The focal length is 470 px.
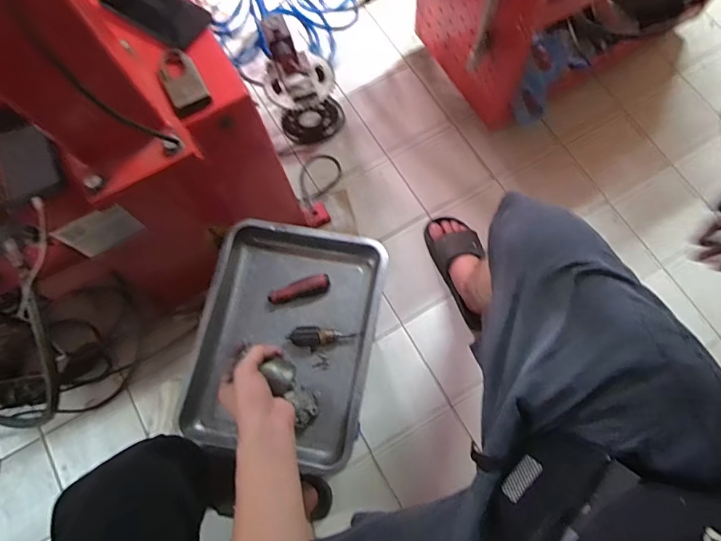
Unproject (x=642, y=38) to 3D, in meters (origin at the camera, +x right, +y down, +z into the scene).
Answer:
(0.711, -0.586, 1.157)

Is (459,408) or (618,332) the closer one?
(618,332)

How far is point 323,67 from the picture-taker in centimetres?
110.2

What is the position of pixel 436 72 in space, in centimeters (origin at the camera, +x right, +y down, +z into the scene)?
(20.2, -52.5, 123.4)

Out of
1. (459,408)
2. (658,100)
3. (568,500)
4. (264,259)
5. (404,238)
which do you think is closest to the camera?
(568,500)

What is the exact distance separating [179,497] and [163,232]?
60.8 cm

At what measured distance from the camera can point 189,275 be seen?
107.6cm

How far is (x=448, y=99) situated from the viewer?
1218 millimetres

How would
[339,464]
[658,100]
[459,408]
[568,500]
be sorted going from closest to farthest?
[568,500], [339,464], [459,408], [658,100]

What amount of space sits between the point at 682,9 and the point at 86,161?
54.85 inches

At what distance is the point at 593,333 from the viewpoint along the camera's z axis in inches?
20.05

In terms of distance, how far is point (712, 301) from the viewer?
1.022m

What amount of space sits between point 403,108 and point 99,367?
3.115ft

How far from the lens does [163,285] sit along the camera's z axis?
3.408ft

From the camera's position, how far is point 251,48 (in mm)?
1252

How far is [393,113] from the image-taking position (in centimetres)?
122.1

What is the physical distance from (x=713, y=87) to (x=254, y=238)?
4.001 feet

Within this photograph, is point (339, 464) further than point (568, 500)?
Yes

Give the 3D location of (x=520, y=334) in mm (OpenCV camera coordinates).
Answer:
(193, 77, 557)

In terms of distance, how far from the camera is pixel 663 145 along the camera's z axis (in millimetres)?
1212

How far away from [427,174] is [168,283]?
2.165ft

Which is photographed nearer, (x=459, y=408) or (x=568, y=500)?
(x=568, y=500)

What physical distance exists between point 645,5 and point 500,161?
517 millimetres
